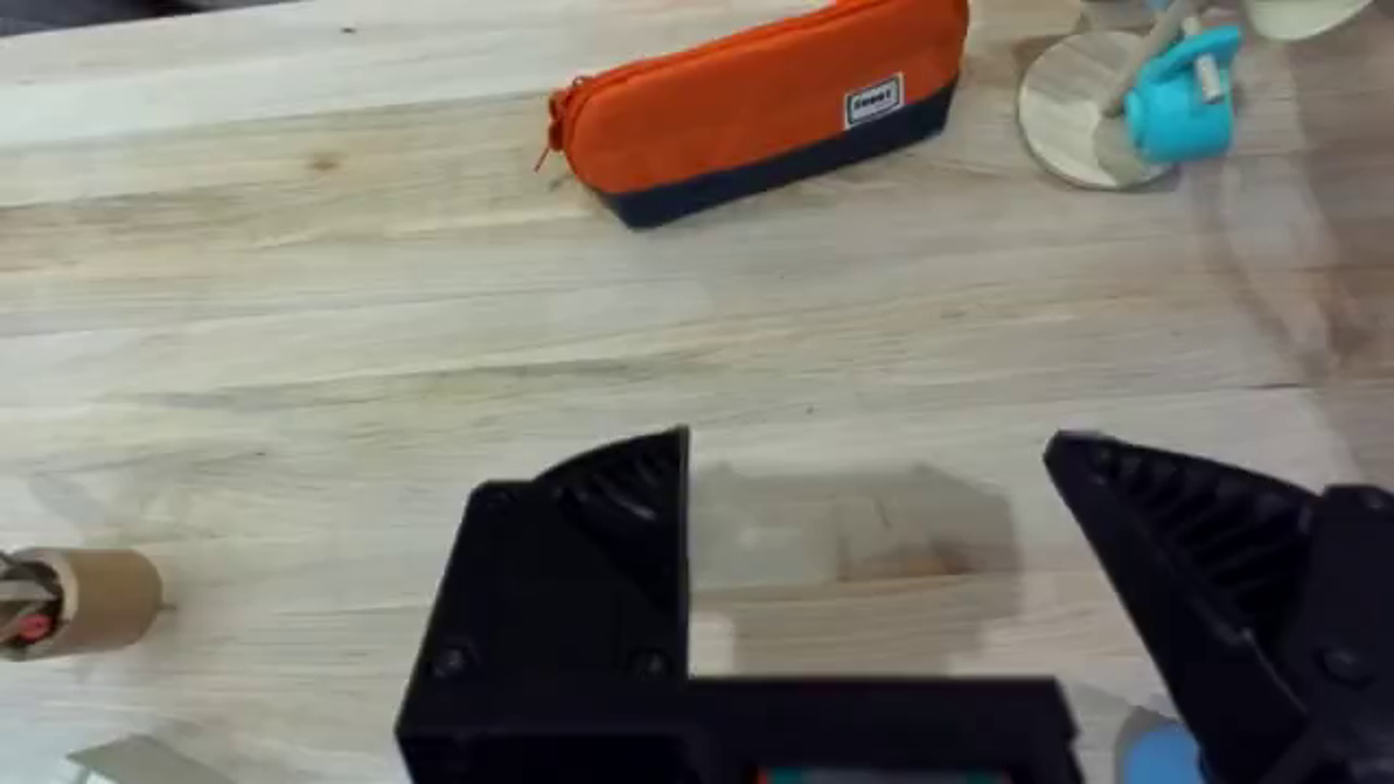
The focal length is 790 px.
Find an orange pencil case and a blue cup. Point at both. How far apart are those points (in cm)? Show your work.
Orange pencil case: pixel (700, 127), depth ≈ 43.6 cm
Blue cup: pixel (1179, 127), depth ≈ 39.6 cm
Offset in the image plane ≈ 23.9 cm
Depth offset = 43.6 - 39.6 = 4.0 cm
Straight-line distance = √(offset in the image plane² + depth offset²) = √(23.9² + 4.0²) = 24.2 cm
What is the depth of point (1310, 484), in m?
0.424
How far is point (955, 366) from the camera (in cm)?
45.6
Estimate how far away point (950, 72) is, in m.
0.456
